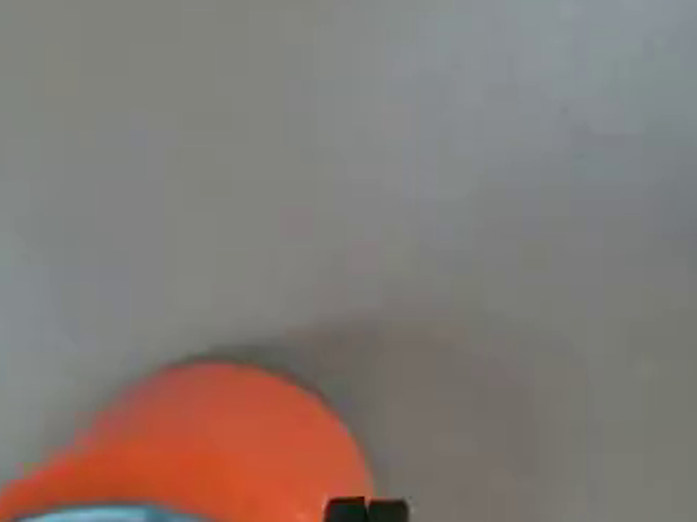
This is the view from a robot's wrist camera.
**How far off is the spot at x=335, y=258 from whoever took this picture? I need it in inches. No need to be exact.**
19 inches

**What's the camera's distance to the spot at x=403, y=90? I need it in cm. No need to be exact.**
47 centimetres

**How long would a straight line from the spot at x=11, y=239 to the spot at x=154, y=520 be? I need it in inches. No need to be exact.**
10 inches

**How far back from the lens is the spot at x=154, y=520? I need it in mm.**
281 millimetres

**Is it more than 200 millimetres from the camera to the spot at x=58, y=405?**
yes

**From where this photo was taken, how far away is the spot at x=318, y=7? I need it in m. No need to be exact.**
0.47 metres

